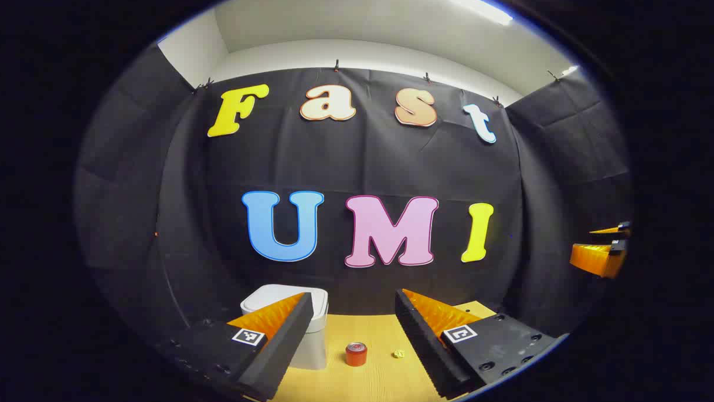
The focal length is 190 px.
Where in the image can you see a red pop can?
(356,354)

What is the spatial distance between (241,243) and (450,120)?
3.694 feet

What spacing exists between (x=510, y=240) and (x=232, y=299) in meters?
1.436

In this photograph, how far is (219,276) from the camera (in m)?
0.641

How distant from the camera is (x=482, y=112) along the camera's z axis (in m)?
0.734

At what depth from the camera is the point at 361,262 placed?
0.694 m

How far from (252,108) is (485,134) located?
1.133 meters

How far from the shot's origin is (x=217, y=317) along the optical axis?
0.605 metres

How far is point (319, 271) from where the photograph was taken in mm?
696

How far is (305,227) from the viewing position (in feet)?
2.249

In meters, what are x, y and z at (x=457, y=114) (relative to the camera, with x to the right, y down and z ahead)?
(0.493, -0.481, 0.730)

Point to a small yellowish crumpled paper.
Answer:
(398, 354)

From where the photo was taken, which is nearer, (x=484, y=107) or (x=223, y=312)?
(x=223, y=312)

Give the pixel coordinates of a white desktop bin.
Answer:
(312, 331)

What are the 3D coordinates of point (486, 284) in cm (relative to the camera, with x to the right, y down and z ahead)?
(66.4, 47.7, 69.9)

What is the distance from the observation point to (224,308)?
617 millimetres

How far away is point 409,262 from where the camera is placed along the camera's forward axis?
0.696 metres

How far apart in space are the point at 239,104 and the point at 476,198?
1.220 metres
